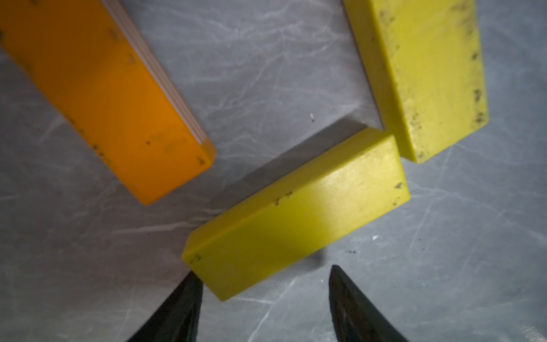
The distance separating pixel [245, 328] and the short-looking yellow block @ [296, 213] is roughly 8.5 centimeters.
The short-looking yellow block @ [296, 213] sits 7.2 centimeters from the camera.
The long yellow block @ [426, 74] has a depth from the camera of 6.1 centimeters.
